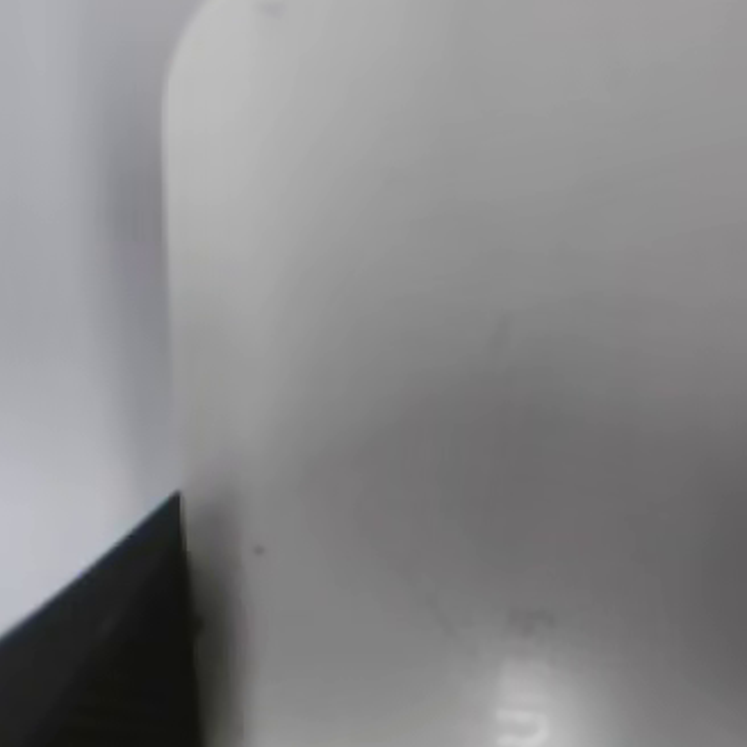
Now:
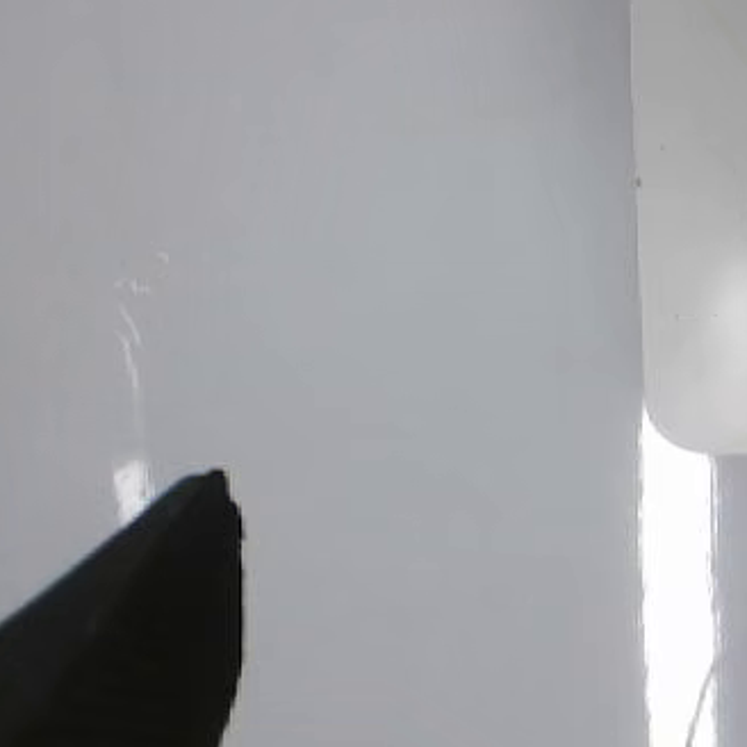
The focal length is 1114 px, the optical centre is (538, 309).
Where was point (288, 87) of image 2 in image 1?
out of view
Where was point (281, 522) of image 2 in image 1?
out of view
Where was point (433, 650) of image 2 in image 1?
out of view
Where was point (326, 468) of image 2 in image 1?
out of view
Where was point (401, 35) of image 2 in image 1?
out of view
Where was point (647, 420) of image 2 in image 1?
out of view
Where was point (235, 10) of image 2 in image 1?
out of view
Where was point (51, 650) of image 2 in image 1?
on the gripper
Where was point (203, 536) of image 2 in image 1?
on the gripper
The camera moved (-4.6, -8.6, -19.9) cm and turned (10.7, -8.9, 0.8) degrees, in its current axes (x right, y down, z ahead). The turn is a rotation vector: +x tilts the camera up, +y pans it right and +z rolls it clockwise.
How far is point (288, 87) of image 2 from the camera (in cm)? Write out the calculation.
In image 1: out of view, so can't triangulate
Depth ≈ 32.8 cm
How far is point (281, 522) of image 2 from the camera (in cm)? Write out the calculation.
In image 1: out of view, so can't triangulate
Depth ≈ 34.7 cm
